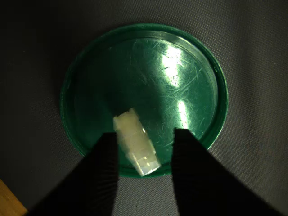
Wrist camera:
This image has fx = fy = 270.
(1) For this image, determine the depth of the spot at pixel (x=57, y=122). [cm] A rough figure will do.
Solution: Roughly 16 centimeters.
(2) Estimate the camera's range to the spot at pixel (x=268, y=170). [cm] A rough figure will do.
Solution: 18 centimeters or so.
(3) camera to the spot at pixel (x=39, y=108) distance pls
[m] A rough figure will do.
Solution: About 0.16 meters from the camera.
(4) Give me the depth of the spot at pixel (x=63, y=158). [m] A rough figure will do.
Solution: That's 0.17 meters.
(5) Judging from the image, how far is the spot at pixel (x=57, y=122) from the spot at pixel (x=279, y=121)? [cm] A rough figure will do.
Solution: 13 centimeters
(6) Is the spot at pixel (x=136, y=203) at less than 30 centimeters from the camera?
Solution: yes
